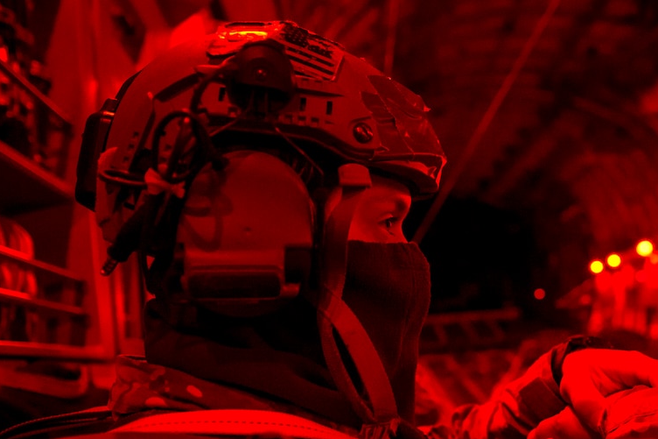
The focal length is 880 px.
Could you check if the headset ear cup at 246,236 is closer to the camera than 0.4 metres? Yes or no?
no

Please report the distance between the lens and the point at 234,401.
Roughly 0.627 metres.

